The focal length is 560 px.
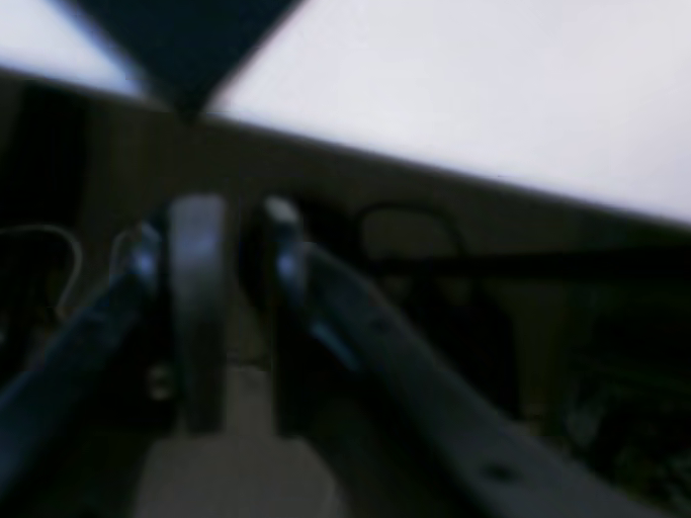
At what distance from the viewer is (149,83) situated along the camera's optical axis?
181 mm

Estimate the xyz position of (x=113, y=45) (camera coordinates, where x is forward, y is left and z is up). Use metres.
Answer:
(0.176, 0.077, 0.071)

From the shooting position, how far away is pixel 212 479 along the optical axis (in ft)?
2.910

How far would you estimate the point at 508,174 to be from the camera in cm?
23.4

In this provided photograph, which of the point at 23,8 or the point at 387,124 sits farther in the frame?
the point at 387,124

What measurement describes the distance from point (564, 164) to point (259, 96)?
0.126 metres

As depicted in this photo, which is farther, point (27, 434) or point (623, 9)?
point (623, 9)

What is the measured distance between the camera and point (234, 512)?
90.1 centimetres

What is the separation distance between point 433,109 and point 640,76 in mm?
93

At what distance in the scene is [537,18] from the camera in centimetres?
23.8

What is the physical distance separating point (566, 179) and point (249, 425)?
2.529ft

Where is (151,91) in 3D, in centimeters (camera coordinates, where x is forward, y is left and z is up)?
(18.2, 6.6, 5.7)

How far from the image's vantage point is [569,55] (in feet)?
0.797

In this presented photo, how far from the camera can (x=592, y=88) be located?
24.7 cm

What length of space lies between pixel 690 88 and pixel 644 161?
0.122 feet

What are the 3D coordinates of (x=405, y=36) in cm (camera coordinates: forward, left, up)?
(21.8, -2.1, 8.2)

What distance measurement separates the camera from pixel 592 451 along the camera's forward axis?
1.051m

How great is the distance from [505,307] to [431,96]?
83.0 centimetres

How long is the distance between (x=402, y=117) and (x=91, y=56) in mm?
114

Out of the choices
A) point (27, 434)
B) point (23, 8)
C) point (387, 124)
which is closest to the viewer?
point (27, 434)

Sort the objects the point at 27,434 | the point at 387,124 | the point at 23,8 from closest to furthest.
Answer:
1. the point at 27,434
2. the point at 23,8
3. the point at 387,124

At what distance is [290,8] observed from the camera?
0.197 meters
